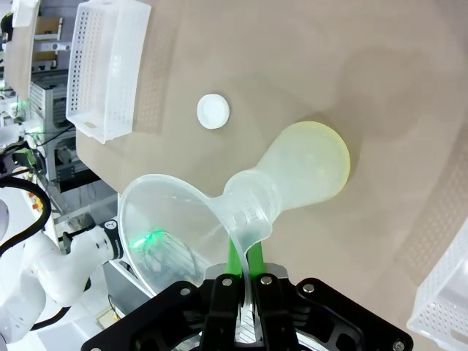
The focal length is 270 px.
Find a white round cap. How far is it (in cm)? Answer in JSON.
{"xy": [213, 106], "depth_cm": 38.9}
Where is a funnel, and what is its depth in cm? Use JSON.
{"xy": [176, 229], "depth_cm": 19.4}
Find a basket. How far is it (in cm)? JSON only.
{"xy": [110, 32], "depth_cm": 50.3}
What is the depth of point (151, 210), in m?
0.188
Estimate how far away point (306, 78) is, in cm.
31.2
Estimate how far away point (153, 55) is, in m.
0.443
